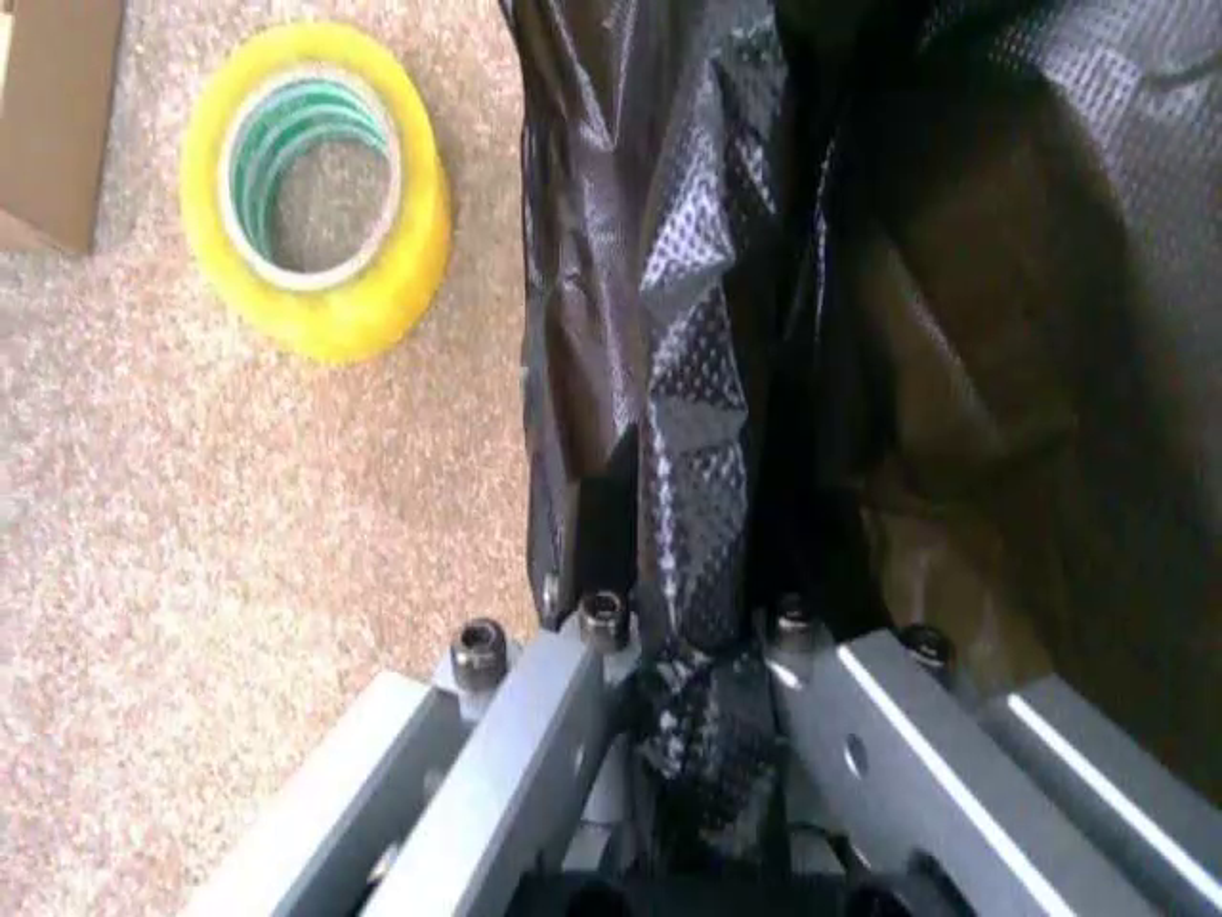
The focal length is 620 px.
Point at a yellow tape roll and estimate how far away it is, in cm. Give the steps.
Position in the image: (298, 86)
Endpoints: (185, 229), (439, 160)
Apparent span = √((439 - 185)² + (229 - 160)²) = 263 px
Real span ≈ 12.3 cm
Distance = focal length × real span / apparent span = 620 × 12.3 / 263 = 29.0 cm
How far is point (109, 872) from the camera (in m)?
0.303
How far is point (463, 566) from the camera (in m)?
0.329
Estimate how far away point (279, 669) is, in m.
0.318
